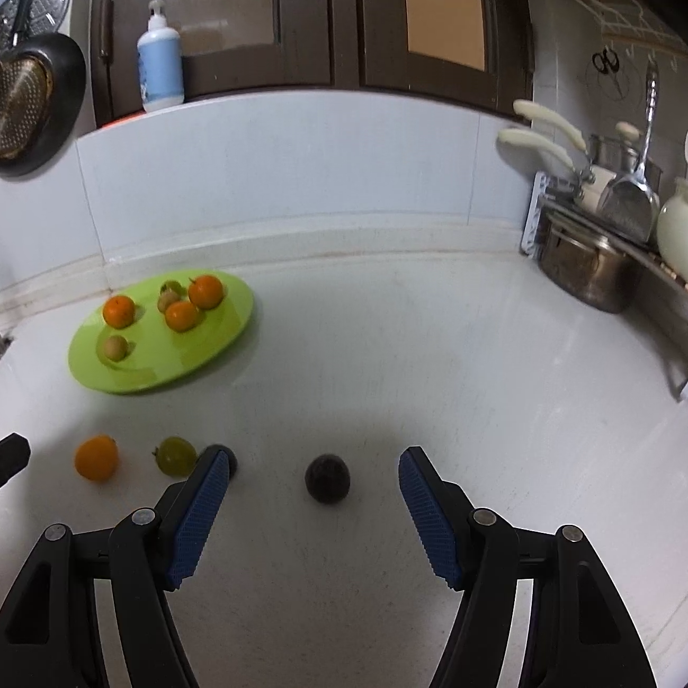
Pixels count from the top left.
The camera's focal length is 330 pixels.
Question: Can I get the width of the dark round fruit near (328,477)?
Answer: Roughly 2.7 cm

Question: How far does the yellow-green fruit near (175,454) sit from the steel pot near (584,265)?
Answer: Roughly 55.6 cm

